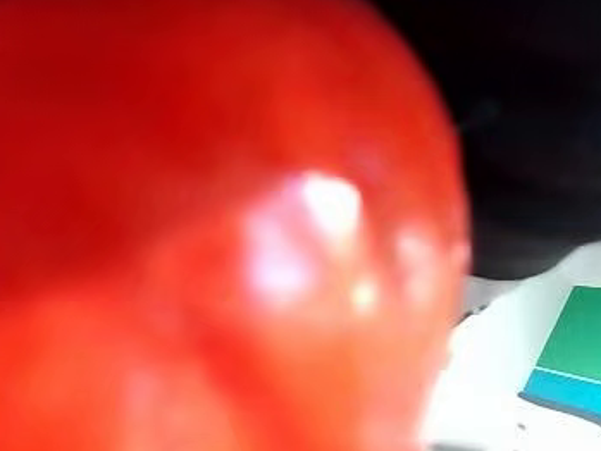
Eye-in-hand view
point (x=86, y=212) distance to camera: 59 mm
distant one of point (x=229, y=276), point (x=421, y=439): point (x=421, y=439)
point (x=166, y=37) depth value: 66 mm
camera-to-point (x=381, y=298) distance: 72 mm
